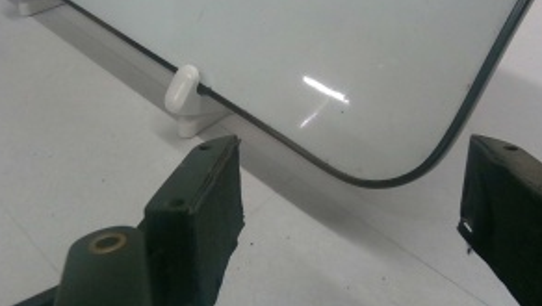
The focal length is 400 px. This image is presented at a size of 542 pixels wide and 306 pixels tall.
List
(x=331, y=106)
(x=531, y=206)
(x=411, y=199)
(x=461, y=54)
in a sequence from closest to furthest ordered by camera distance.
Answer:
(x=531, y=206)
(x=461, y=54)
(x=331, y=106)
(x=411, y=199)

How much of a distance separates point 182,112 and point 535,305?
0.509 ft

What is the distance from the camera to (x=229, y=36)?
0.584 ft

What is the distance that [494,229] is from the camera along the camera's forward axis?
0.270 ft

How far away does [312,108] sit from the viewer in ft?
0.51

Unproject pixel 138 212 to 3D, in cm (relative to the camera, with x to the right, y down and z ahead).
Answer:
(-5.5, 2.5, 17.8)

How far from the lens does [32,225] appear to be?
0.18 meters

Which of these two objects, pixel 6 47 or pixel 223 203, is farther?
pixel 6 47

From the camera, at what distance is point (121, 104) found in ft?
0.73

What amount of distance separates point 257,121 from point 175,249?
103 mm

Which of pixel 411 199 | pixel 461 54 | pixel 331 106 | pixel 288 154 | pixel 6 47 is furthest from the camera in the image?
pixel 6 47

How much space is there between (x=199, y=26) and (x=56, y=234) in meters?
0.11

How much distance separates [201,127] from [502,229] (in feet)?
0.50

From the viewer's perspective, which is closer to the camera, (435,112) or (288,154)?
(435,112)

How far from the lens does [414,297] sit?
147 mm

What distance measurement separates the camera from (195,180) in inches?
3.17

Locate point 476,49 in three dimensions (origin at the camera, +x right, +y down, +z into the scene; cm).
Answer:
(6.7, -3.4, 12.5)

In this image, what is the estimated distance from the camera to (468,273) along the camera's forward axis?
151 mm

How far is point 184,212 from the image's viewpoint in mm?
71

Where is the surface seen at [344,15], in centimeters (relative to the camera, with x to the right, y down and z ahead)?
(2.8, -5.2, 14.9)

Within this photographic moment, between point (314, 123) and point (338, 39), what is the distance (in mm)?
33

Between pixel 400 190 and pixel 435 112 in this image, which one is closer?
pixel 435 112

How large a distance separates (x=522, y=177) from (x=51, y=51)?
0.27m
